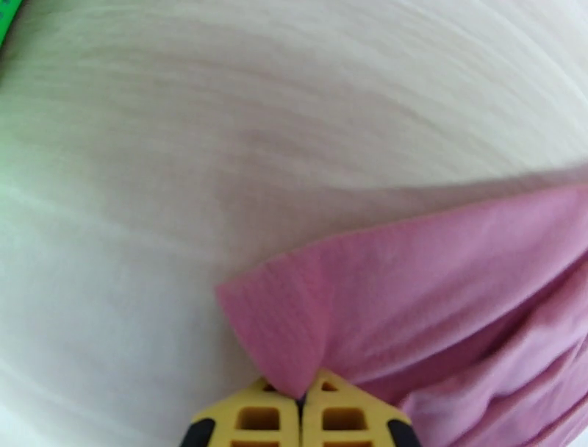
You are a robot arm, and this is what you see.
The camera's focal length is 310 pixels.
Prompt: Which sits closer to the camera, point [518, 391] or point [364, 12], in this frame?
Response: point [364, 12]

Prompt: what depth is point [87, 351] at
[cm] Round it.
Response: 9

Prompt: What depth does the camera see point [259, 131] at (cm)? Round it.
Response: 9

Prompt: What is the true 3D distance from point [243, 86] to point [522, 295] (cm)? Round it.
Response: 13

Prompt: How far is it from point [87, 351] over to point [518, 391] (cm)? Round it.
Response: 20

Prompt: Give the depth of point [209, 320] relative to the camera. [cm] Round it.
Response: 9

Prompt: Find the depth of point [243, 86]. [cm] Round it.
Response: 8

